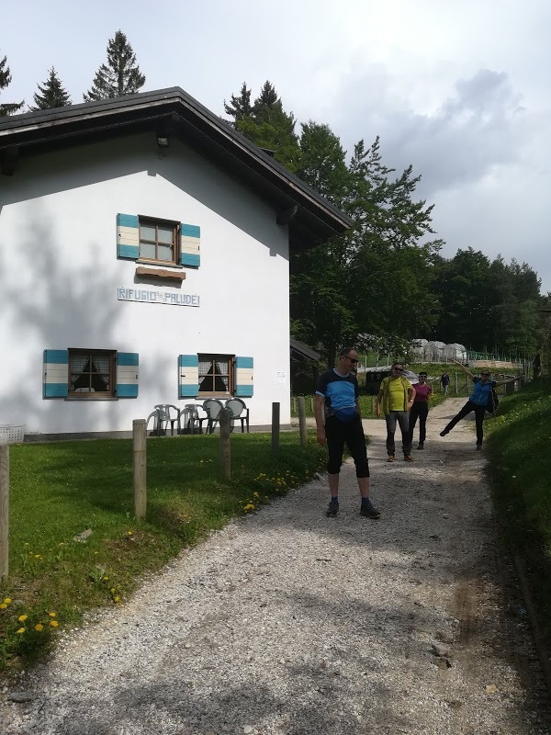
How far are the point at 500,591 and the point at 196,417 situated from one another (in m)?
11.9

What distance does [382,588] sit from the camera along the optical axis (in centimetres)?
495

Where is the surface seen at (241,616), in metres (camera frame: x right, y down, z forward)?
(-0.24, 1.71, 4.49)

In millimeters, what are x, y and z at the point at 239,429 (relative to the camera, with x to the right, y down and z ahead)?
(-943, 1611, 17031)

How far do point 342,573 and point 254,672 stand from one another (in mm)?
1769

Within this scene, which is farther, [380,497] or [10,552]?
[380,497]

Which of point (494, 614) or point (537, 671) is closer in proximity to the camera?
point (537, 671)

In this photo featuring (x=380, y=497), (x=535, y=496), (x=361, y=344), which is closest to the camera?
(x=535, y=496)

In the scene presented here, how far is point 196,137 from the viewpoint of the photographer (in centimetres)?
1650

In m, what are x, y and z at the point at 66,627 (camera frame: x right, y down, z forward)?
(-1.35, 1.68, 4.24)

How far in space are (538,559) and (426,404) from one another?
8438mm

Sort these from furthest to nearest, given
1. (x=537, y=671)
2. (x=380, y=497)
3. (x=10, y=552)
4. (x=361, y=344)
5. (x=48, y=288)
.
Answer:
(x=361, y=344) > (x=48, y=288) > (x=380, y=497) > (x=10, y=552) > (x=537, y=671)

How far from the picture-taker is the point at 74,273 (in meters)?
14.7

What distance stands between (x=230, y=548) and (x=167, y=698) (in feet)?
9.05

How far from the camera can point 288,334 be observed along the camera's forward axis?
18016 millimetres

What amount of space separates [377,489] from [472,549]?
119 inches

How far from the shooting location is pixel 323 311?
127 feet

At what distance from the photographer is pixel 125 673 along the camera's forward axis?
147 inches

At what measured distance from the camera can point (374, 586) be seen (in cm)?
499

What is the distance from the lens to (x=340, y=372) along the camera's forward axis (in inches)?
293

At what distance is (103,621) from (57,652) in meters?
0.53

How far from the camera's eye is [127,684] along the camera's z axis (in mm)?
3598

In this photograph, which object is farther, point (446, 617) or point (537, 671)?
point (446, 617)
